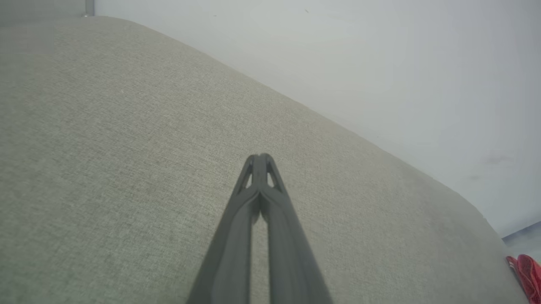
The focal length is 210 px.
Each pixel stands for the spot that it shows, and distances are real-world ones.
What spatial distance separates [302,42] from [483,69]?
0.500 meters

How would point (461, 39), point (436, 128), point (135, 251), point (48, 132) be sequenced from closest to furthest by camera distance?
1. point (135, 251)
2. point (48, 132)
3. point (461, 39)
4. point (436, 128)

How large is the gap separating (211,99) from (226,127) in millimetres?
62

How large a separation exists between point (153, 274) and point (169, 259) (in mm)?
14

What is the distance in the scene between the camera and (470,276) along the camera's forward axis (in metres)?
0.300

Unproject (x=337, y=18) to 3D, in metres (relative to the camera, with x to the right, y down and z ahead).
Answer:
(0.167, -0.324, 0.521)

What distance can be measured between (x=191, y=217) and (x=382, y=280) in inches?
8.47

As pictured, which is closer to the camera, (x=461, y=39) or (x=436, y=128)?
(x=461, y=39)

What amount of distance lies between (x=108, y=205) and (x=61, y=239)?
0.034m

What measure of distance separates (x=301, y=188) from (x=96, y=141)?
21.8cm

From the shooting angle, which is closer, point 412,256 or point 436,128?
point 412,256

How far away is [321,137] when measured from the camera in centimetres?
37.8

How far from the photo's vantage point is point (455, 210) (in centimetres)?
44.1

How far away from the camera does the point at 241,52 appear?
60.0 centimetres

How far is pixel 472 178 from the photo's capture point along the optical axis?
0.748 m

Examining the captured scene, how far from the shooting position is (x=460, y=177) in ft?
2.465

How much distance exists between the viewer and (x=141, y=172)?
0.183 metres

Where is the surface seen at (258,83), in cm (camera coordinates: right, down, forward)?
(-2.9, -12.9, 43.4)

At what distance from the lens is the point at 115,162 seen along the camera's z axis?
7.02 inches

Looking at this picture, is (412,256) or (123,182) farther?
(412,256)

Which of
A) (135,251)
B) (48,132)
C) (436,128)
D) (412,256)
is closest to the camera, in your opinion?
(135,251)

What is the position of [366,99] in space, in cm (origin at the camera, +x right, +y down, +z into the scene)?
(28.8, -14.0, 62.9)

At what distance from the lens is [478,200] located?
0.802 m
